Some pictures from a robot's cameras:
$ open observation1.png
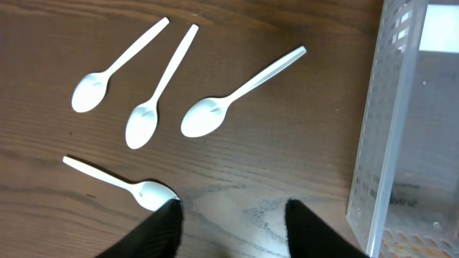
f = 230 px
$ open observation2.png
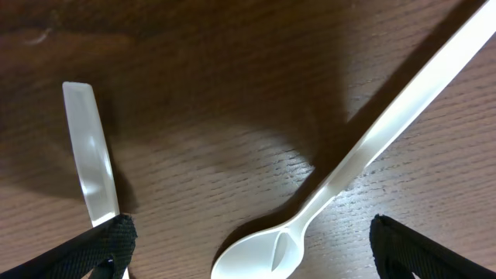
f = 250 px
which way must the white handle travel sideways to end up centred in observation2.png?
left

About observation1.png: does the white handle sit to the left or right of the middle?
left

